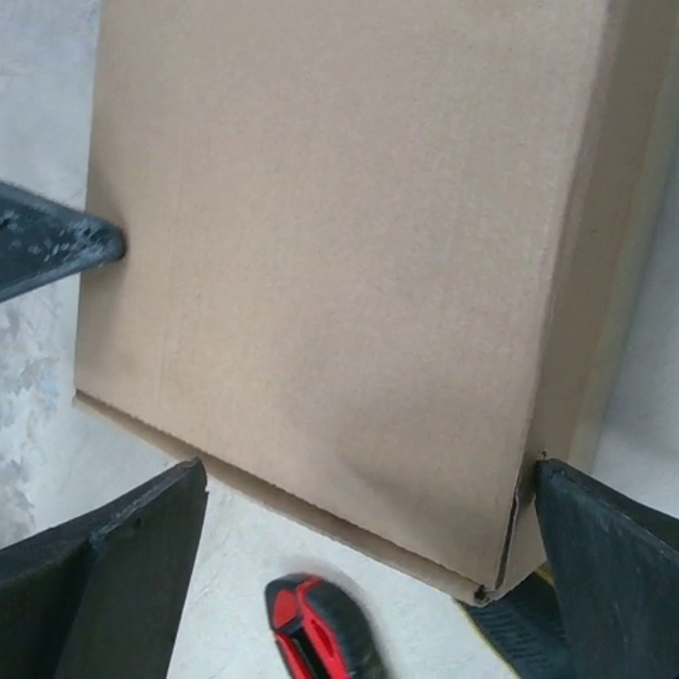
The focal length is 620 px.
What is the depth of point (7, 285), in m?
0.20
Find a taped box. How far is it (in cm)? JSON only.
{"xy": [381, 163], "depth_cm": 15.3}
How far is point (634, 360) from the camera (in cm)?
18.4
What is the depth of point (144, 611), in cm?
10.1
